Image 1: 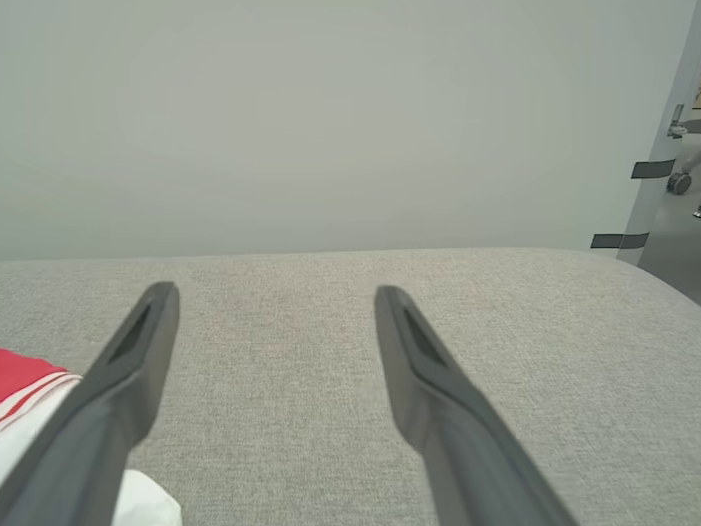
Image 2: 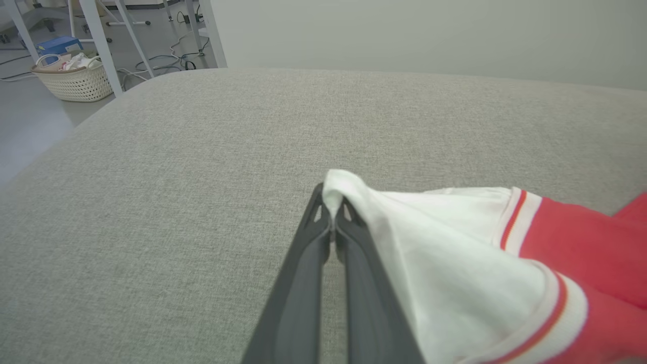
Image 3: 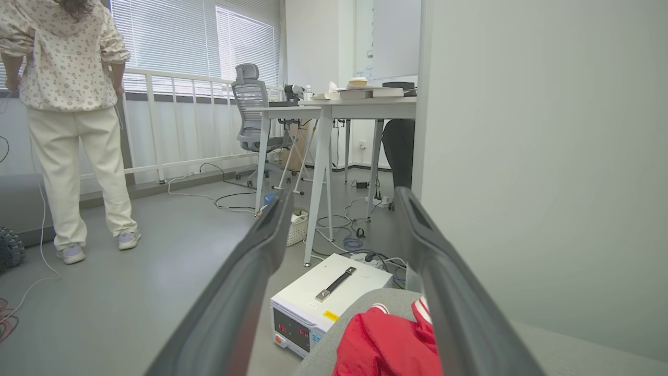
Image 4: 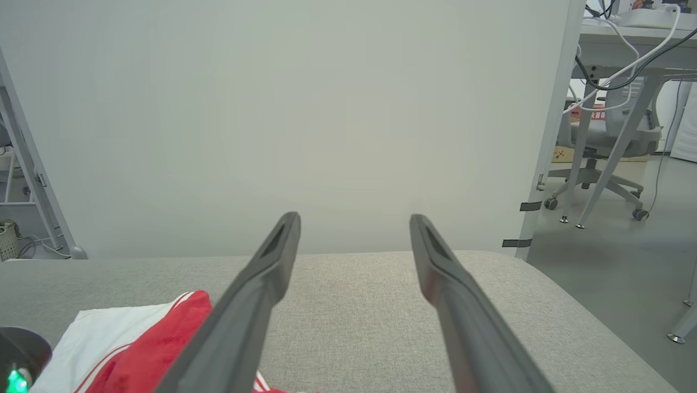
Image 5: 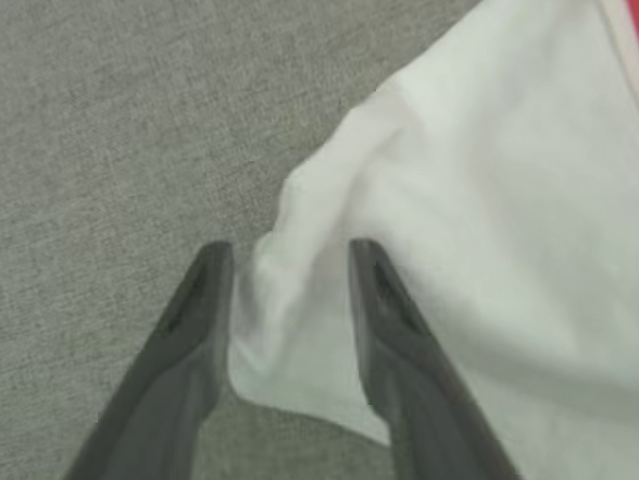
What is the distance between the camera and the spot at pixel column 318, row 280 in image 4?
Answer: 39.7cm
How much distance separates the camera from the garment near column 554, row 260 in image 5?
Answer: 11.6cm
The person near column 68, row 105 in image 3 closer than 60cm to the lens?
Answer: no
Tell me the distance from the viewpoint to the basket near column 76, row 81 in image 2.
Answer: 97.3cm
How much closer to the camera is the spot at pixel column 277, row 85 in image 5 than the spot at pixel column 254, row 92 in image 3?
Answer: 217.5cm
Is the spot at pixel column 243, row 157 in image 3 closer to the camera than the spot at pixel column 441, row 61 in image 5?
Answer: no
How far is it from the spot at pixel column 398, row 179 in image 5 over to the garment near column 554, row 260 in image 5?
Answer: 3.7cm
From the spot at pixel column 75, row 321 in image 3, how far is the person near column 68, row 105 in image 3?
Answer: 86.8cm
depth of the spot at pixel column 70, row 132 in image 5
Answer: 13.6cm
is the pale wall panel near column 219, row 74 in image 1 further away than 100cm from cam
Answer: no
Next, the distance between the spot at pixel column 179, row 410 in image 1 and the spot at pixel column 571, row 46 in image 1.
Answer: 53.0cm
